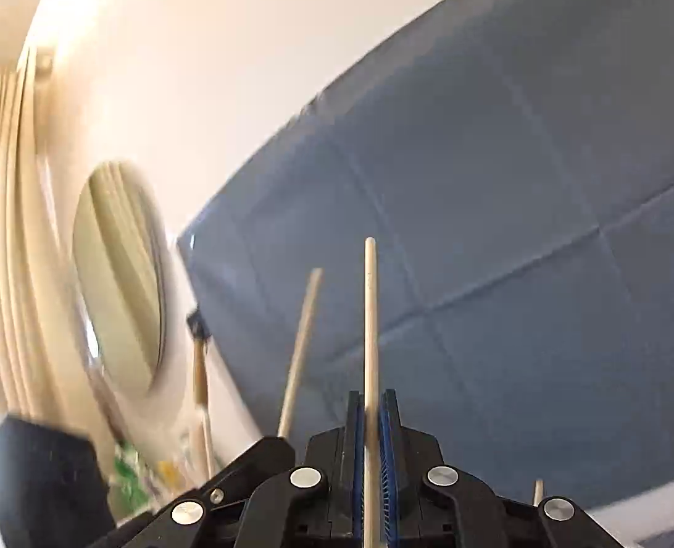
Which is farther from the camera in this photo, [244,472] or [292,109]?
[292,109]

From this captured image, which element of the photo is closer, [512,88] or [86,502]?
[86,502]

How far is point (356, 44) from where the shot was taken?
1.341 feet

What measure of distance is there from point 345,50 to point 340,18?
55 mm

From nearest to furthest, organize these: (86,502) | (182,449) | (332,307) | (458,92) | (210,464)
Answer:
(86,502)
(458,92)
(332,307)
(210,464)
(182,449)

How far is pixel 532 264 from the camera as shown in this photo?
0.331 meters

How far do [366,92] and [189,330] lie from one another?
51.3 cm

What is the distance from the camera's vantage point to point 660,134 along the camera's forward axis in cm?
23.9

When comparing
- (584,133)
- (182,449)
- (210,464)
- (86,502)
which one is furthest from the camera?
(182,449)

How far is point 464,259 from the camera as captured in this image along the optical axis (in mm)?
371

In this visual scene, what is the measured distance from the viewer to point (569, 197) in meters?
0.303

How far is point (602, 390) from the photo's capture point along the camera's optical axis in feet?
0.977

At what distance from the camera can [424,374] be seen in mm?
410

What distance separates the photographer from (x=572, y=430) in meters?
0.318

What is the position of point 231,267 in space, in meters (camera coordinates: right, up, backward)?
(-0.165, 0.011, -0.577)

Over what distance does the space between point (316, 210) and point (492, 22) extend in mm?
309

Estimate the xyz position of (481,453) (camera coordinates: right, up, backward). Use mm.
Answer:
(166, -206, -381)

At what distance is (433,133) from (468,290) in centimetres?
16.9

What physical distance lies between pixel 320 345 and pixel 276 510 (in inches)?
16.89

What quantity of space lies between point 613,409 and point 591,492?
0.113 meters

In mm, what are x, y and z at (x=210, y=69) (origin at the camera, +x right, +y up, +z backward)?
(-221, 354, -561)

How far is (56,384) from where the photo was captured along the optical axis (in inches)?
32.57

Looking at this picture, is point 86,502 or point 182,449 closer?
point 86,502
